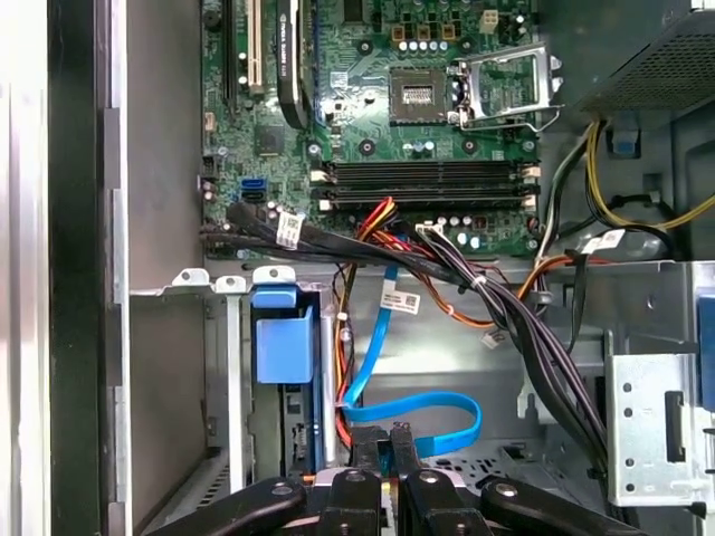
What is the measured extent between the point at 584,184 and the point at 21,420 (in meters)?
0.462

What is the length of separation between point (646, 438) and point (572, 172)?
20.9 cm

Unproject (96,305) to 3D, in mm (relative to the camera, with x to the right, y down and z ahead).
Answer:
(-96, 12, 164)

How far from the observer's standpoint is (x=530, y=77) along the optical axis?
31.9 centimetres

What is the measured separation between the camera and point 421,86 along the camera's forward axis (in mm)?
322

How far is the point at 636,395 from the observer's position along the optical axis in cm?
17.6

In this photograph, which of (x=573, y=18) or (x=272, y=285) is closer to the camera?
(x=272, y=285)

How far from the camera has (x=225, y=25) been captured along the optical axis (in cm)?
31.8

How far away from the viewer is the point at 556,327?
0.293 metres

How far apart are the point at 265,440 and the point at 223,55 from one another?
0.271 m

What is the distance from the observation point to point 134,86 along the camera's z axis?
0.728ft

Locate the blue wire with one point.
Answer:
(428,399)

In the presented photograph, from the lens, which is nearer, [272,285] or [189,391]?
[272,285]

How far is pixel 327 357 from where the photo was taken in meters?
0.190

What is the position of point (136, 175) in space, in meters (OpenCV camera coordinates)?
(-0.112, -0.050, 0.226)

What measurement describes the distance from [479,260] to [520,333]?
0.095 meters

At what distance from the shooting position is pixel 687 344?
0.592 feet

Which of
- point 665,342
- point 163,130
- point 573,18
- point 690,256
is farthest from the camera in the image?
point 690,256
